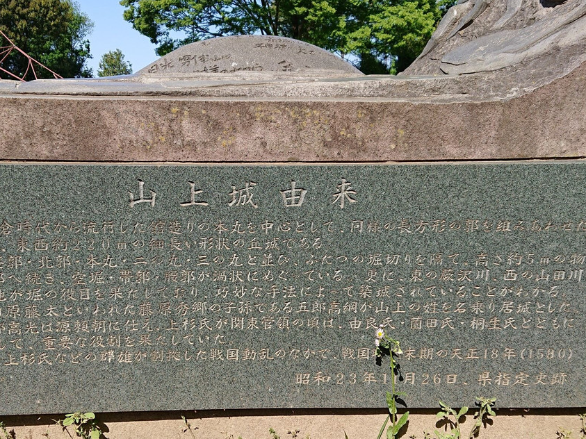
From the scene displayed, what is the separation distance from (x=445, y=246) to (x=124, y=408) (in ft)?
5.69

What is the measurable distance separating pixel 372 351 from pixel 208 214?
1.03 meters

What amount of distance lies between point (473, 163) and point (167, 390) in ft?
5.88

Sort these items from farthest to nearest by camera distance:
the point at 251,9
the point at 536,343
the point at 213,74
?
1. the point at 251,9
2. the point at 213,74
3. the point at 536,343

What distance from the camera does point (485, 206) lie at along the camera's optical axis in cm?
206

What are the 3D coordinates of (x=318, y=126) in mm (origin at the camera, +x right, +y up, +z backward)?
(109, 418, -2005)

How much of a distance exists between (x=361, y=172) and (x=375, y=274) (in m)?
0.48

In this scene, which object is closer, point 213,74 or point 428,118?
point 428,118

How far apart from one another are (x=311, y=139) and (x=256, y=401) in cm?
131

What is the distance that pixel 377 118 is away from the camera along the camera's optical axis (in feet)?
6.62

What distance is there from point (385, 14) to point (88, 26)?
960 inches

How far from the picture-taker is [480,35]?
343cm

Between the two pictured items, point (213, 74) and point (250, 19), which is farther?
point (250, 19)

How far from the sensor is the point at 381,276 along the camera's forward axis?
2.08 meters

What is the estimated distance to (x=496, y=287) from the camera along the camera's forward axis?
2123mm

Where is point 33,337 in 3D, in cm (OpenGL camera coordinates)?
(-122, -56, -196)

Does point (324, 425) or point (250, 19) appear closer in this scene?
point (324, 425)

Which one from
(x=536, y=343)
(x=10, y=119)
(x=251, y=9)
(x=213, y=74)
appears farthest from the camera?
(x=251, y=9)

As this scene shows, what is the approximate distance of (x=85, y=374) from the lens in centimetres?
202

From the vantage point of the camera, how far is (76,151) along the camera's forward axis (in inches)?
74.9

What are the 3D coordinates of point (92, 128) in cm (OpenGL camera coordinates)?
(-88, 40, -189)

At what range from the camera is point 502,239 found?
209cm

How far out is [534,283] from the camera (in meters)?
2.13
